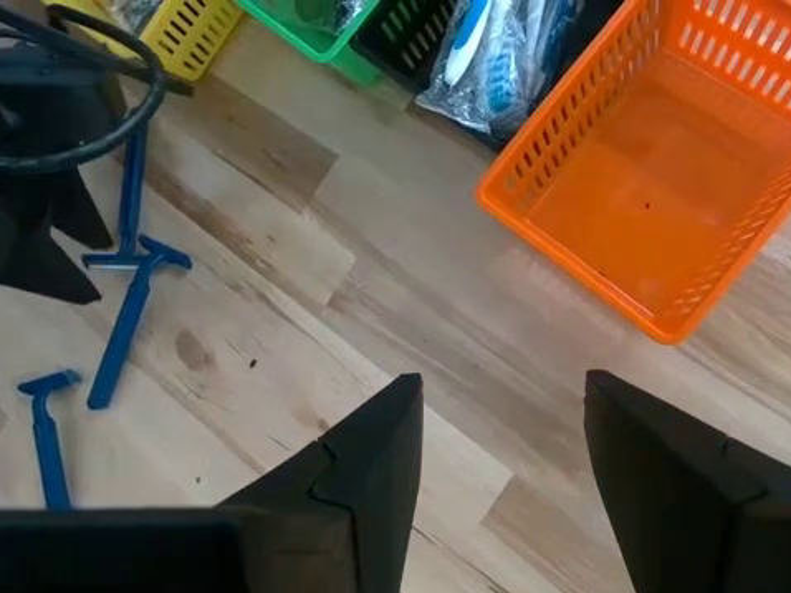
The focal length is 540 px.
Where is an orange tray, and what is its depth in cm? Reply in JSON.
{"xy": [679, 141], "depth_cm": 28.3}
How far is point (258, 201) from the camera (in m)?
0.34
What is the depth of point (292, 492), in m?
0.06
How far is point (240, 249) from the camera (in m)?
0.34
